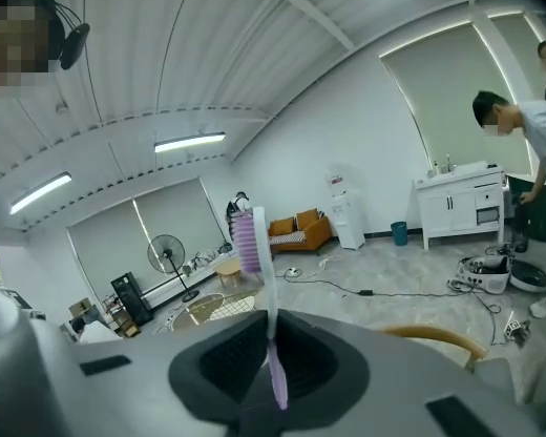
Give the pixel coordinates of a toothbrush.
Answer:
(252, 242)

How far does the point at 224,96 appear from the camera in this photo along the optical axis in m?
1.963

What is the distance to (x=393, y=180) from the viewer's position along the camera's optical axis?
1856 millimetres

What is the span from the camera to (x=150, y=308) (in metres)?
2.533

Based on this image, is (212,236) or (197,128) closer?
(197,128)

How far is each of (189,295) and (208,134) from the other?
119.78 inches

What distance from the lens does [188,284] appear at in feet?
10.408

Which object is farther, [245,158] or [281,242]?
[245,158]

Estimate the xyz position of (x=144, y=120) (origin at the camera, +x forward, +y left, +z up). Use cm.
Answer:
(152.8, 160.7, 128.2)

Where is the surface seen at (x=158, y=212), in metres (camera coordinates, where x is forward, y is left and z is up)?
(3.193, 2.638, 0.180)

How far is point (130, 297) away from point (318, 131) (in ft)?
14.596

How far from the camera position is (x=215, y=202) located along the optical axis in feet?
13.027

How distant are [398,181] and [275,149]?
229.7 cm

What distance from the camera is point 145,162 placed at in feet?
8.348

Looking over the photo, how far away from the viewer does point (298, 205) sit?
10.517 feet

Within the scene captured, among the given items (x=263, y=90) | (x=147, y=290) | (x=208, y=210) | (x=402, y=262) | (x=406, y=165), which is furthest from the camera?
(x=208, y=210)

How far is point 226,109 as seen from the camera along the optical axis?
7.463 feet

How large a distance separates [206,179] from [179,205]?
0.968 metres
